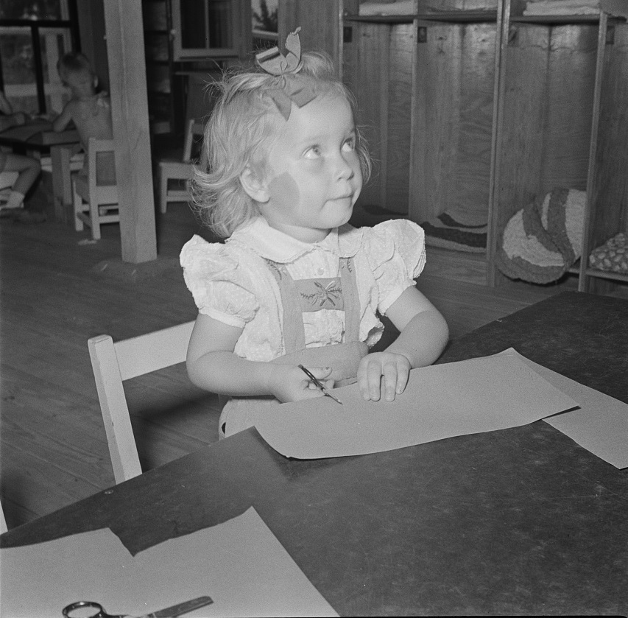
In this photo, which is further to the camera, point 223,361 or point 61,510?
point 223,361

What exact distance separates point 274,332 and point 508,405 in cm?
46

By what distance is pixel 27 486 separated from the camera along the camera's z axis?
231cm

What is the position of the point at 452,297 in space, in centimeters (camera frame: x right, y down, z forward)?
(67, -5, 407)

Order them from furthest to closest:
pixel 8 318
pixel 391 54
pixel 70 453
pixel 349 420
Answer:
pixel 391 54
pixel 8 318
pixel 70 453
pixel 349 420

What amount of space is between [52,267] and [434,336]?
12.5ft

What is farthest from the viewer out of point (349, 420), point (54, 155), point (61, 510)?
point (54, 155)

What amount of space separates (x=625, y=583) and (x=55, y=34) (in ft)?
30.9

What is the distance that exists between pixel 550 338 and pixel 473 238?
3.15 meters

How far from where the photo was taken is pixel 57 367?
3193mm

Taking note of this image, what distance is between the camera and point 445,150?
4.79 meters

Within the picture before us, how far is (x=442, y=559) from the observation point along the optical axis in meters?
0.74

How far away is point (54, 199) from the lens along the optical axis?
6.12 meters

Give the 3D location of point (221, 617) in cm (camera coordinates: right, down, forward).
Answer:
(-7, 25, 67)

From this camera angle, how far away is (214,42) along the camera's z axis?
796 cm

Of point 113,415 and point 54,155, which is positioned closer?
point 113,415

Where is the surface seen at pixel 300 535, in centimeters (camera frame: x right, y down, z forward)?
(-1, 21, 78)

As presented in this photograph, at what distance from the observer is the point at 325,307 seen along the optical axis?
142cm

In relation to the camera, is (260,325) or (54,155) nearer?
(260,325)

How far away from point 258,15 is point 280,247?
20.7 ft

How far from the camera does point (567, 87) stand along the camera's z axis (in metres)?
4.17

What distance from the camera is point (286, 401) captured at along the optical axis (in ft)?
3.67

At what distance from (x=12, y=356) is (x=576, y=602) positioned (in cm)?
300
